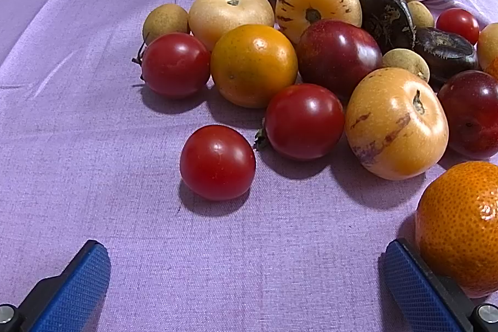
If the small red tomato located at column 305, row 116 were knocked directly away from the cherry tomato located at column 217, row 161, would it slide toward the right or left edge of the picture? right
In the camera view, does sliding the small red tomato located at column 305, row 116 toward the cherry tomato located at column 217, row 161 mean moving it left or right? left
